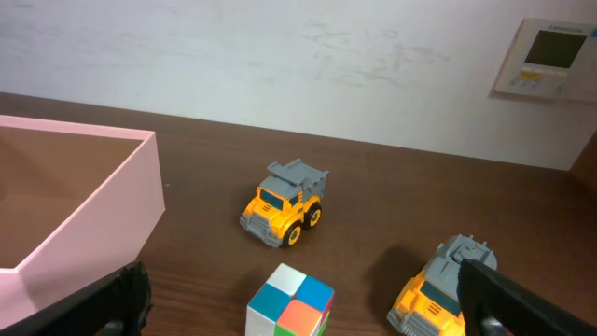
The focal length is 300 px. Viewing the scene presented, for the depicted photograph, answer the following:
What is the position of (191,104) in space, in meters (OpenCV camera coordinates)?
(-0.212, -0.128, 0.615)

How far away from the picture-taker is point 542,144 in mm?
610

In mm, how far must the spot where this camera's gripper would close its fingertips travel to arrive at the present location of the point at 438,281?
190

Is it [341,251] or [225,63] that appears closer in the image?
[341,251]

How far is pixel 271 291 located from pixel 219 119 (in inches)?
18.34

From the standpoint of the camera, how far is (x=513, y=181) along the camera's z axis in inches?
21.50

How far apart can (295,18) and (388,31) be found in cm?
16.6

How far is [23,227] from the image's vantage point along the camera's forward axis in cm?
31.3

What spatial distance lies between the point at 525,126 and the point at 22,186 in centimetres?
81.9

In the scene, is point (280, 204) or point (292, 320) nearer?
point (292, 320)

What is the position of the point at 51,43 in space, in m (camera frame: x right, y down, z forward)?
(-0.462, -0.234, 0.567)

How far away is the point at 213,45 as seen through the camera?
1.834 ft

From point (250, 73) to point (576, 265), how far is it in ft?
1.86

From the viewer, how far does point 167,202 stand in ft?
1.25

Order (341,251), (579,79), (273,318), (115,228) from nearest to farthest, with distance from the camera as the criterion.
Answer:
(273,318), (115,228), (341,251), (579,79)

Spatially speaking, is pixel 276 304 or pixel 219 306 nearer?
pixel 276 304

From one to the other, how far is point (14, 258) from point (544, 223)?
0.65 meters

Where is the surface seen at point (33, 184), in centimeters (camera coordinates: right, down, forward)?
(-30.3, 2.0, 34.6)

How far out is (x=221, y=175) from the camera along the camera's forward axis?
17.59 inches

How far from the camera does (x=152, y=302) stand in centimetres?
26.1

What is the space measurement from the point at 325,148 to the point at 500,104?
1.153 ft

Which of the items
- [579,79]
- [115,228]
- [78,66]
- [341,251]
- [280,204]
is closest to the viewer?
[115,228]

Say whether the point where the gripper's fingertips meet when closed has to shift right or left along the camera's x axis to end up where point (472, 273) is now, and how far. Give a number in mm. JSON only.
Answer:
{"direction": "right", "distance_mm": 51}

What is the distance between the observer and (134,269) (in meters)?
0.09

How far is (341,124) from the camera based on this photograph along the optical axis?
62.0 centimetres

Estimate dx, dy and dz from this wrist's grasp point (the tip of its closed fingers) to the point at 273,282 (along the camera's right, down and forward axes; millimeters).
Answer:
(-17, 55, 141)

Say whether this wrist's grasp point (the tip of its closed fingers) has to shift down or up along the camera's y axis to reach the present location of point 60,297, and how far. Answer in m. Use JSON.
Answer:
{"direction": "down", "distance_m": 0.049}
